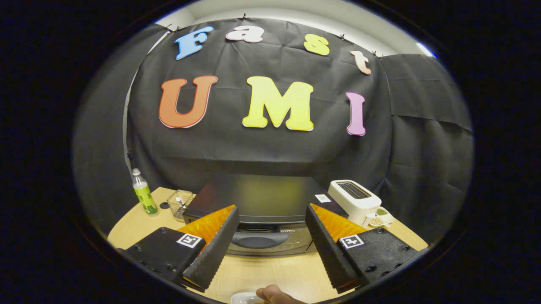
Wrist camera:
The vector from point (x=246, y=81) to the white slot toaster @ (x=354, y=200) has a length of 69.4 cm.
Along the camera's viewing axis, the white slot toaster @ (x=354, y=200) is 31.5 cm out.
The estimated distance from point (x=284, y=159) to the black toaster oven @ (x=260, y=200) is 37.8 cm.
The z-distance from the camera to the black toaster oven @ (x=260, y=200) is 27.1 cm.
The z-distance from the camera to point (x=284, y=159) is 63.1 cm.
